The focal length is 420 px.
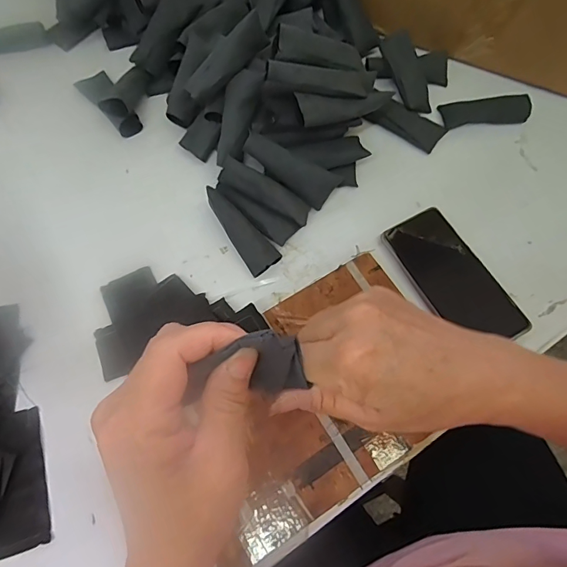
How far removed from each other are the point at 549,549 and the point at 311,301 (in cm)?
28.9

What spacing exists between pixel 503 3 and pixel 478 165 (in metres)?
0.173

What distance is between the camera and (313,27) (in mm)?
505

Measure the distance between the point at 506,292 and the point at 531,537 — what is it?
22.4 centimetres

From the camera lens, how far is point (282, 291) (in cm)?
43.5

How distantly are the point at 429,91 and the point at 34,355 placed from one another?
1.781 ft

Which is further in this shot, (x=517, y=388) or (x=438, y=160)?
(x=438, y=160)

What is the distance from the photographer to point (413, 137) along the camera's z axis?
502 mm

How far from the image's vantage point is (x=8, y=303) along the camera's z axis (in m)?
0.427

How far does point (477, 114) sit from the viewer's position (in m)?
0.518

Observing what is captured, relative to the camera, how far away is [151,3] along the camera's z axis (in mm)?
502

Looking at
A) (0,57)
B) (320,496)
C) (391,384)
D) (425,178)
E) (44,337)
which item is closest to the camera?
(391,384)

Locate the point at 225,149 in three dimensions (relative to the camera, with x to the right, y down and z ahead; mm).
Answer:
(-64, -147, 456)

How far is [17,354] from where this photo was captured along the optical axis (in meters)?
0.408

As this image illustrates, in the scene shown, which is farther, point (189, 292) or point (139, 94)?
point (139, 94)

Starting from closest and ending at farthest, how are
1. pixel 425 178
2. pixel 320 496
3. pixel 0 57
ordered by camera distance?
1. pixel 320 496
2. pixel 425 178
3. pixel 0 57

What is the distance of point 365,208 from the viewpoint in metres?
0.472

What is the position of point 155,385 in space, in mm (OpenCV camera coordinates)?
(-49, 39, 159)

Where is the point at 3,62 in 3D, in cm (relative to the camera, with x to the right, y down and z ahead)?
(-37.3, -29.4, 55.4)

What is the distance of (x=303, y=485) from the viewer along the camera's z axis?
35.8 centimetres

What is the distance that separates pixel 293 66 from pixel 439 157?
0.203 meters

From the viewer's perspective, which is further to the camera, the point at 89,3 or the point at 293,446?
the point at 89,3

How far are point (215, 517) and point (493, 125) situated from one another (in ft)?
1.764
